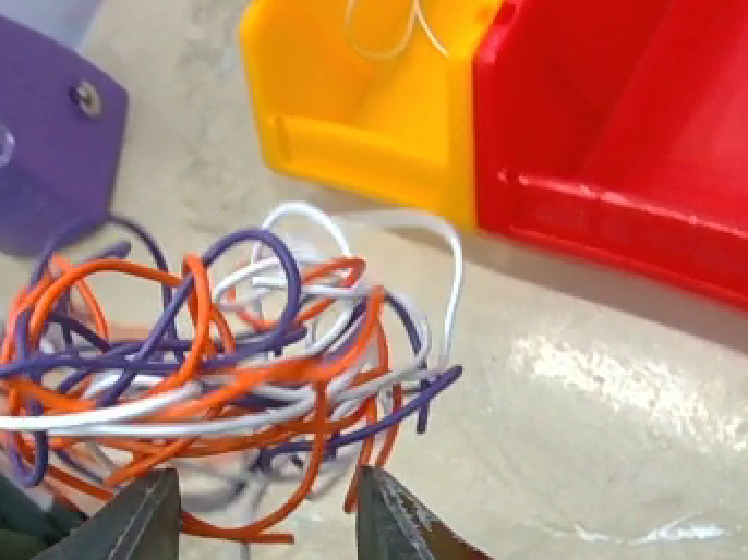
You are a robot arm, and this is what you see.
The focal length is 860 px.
From the middle of the image, which direction, left or right, should a sideways sweep go so that it meets the purple plastic block located at (57, 110) on its way to the border? Return JSON.
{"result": "left"}
Seen from the wrist camera, if the gripper carried a box over to the purple plastic block located at (57, 110), which way would the gripper move, left or right? Return JSON.
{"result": "left"}
Compared with the spot now at the image centre, does the red plastic bin located at (701, 55) slip out of the picture earlier or later when the camera turns left? Return JSON.
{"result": "earlier"}
